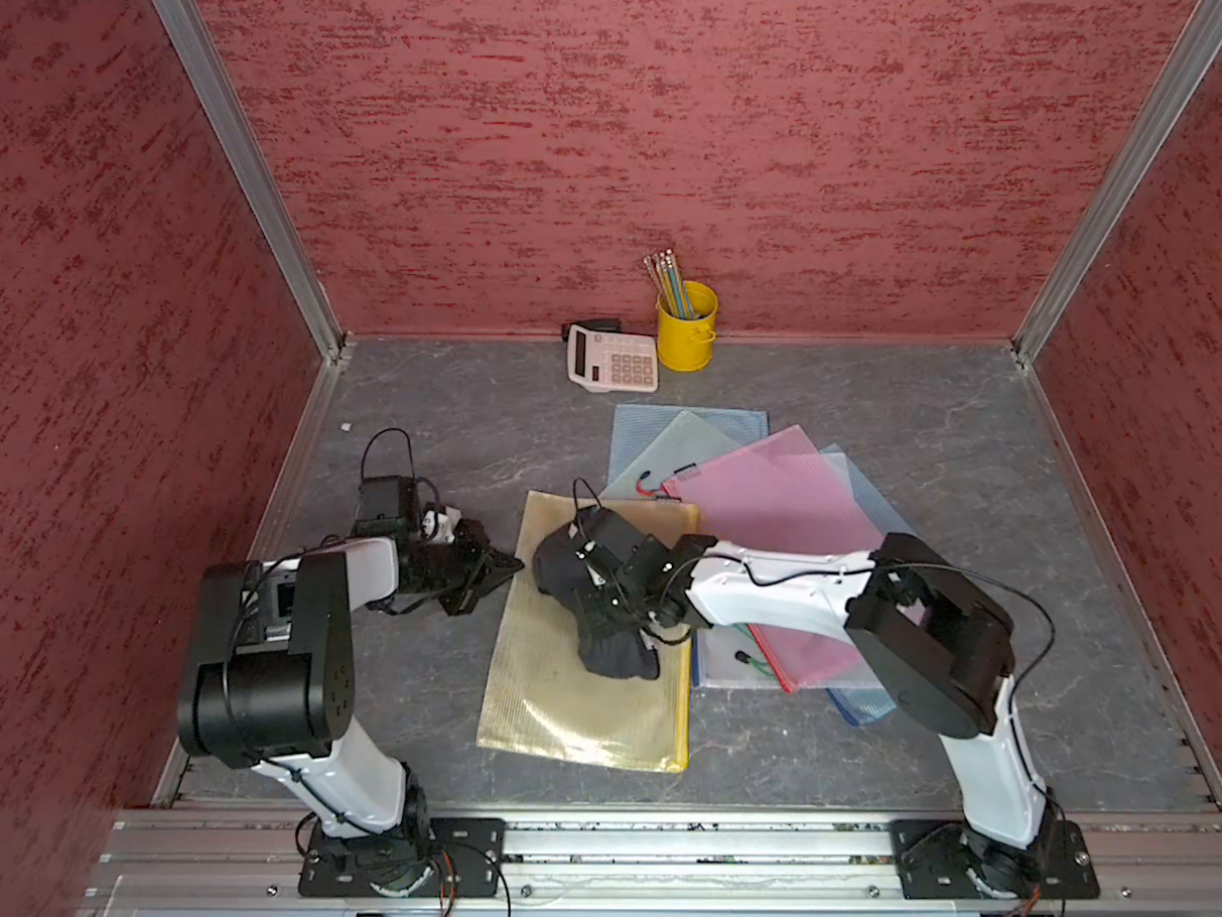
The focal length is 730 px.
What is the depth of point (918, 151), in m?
0.99
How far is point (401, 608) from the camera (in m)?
0.81
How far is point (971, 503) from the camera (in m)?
1.04
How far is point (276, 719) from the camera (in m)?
0.46
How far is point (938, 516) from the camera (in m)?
1.03
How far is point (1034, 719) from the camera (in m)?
0.85
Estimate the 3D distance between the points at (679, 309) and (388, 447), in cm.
48.9
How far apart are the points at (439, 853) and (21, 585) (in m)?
0.47
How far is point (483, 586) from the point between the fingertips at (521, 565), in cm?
8.3
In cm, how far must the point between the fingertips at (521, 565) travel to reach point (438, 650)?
14.1
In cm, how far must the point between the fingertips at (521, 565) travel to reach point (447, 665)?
14.6
